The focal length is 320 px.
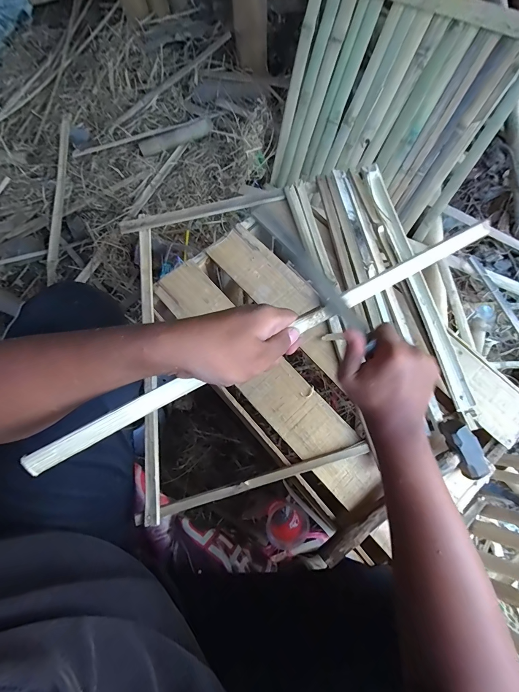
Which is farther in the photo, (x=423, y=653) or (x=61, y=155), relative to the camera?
(x=61, y=155)

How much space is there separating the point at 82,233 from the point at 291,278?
74.9cm

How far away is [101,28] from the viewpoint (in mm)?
1090

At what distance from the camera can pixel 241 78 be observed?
1007mm

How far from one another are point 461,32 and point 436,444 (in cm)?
79.5

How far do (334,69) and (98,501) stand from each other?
98.9cm

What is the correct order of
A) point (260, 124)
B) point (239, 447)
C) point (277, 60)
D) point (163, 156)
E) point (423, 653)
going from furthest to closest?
point (277, 60)
point (163, 156)
point (260, 124)
point (239, 447)
point (423, 653)

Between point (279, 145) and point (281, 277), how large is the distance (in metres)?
0.54

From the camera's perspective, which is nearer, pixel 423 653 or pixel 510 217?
pixel 423 653

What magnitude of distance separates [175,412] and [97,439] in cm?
52.6

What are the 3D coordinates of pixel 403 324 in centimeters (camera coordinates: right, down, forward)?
(24.3, -3.7, 53.7)

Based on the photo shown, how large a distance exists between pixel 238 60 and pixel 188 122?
25.9 cm

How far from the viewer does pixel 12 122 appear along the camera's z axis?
104.4 cm

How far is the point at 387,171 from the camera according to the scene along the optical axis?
32.03 inches

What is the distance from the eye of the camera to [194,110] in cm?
105.6

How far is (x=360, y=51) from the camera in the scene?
709mm

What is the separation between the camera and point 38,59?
1.11m

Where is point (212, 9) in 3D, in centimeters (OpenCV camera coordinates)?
(-16.9, -122.2, 115.4)

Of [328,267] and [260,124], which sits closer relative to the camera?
[328,267]

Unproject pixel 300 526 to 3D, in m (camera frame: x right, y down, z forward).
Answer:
(0.091, 0.398, 0.701)

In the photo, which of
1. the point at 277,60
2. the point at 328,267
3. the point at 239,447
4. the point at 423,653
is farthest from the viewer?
the point at 277,60

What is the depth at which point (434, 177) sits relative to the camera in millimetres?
782

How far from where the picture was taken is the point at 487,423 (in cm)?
49.7
